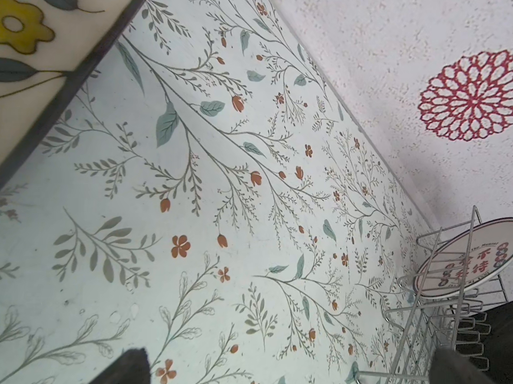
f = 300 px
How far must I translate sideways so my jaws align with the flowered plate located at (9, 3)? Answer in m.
Best guess: 0.147 m left.
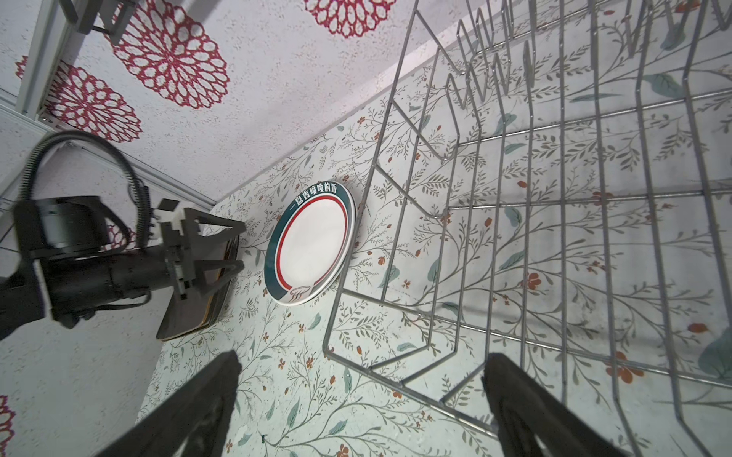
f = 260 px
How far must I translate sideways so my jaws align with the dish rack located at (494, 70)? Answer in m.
Best guess: 0.186 m right.
